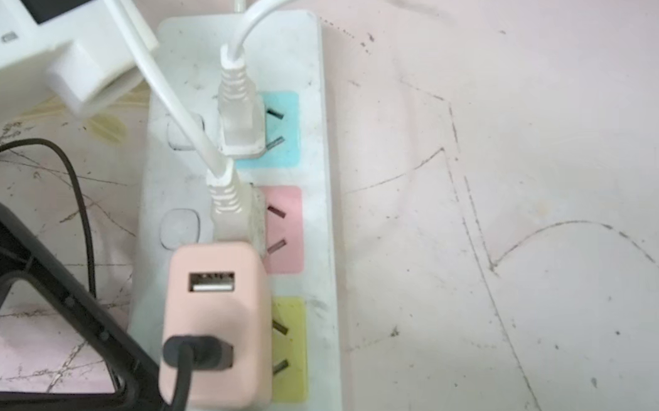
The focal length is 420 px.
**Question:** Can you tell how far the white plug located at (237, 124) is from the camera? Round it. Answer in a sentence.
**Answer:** The distance from the camera to the white plug located at (237, 124) is 16 cm.

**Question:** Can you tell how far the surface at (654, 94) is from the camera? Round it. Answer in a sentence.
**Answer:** The distance from the camera to the surface at (654, 94) is 25 cm.

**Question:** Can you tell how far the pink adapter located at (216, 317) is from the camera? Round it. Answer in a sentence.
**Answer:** The distance from the camera to the pink adapter located at (216, 317) is 10 cm.

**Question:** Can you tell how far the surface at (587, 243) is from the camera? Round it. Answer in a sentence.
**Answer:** The distance from the camera to the surface at (587, 243) is 22 cm.

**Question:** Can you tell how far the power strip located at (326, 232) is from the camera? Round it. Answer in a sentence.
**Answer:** The distance from the camera to the power strip located at (326, 232) is 17 cm.

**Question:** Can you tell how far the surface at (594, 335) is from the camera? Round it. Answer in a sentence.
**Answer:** The distance from the camera to the surface at (594, 335) is 20 cm.

